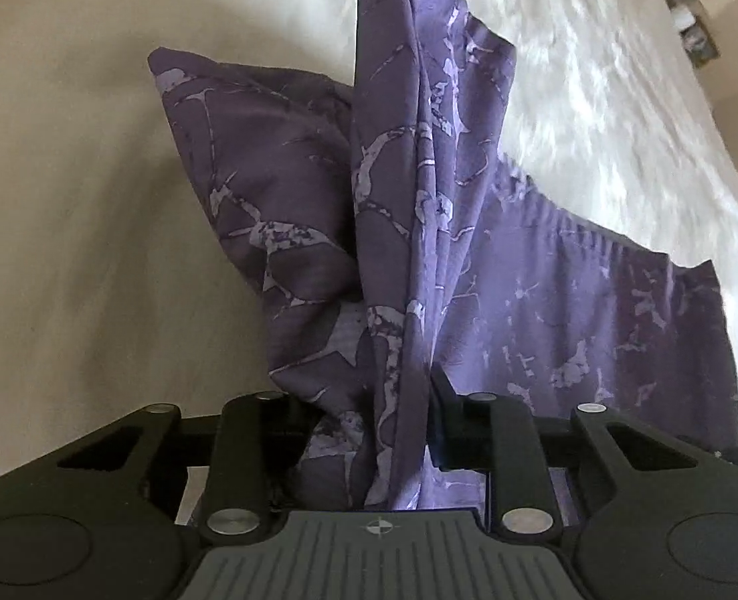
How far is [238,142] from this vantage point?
0.144 metres

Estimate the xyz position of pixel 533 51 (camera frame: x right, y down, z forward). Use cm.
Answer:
(16.9, -25.1, 44.4)

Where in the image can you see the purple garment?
[552, 323]

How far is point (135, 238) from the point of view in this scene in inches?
7.16

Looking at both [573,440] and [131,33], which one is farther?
[131,33]

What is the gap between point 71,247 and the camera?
16.5 centimetres

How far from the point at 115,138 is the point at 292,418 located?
15.1 centimetres

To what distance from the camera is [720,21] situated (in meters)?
1.333

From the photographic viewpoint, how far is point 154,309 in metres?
0.182

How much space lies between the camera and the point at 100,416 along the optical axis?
16.0 cm

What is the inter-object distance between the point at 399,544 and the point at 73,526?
0.148ft

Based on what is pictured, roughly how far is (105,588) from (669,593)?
67 millimetres

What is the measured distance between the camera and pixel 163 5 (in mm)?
218

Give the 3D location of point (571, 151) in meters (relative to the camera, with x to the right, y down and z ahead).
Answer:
(0.188, -0.136, 0.422)

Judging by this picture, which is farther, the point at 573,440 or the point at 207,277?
the point at 207,277

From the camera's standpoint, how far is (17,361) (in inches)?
5.66

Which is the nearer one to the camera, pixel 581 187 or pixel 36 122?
pixel 36 122

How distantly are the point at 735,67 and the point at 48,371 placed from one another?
2.303 m
